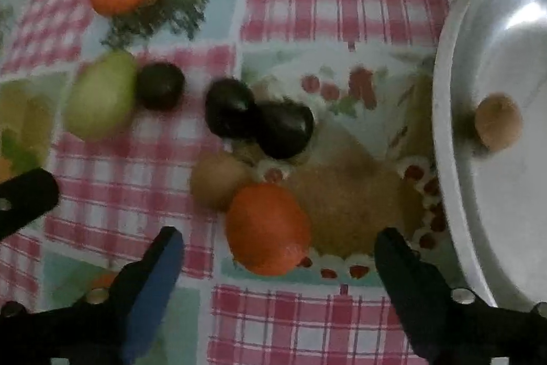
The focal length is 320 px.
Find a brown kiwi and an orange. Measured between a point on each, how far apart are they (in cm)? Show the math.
Brown kiwi: at (220, 180), depth ≈ 13.1 cm
Orange: at (269, 230), depth ≈ 11.2 cm
Offset in the image plane ≈ 2.6 cm
Depth offset = 13.1 − 11.2 = 1.9 cm
Straight-line distance = √(offset in the image plane² + depth offset²) = √(2.6² + 1.9²) = 3.2 cm
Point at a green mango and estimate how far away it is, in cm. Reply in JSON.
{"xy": [100, 95], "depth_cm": 14.1}
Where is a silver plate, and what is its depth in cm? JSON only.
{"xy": [450, 81], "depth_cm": 11.4}
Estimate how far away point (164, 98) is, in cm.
15.4
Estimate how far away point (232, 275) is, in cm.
14.1
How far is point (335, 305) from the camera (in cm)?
13.0
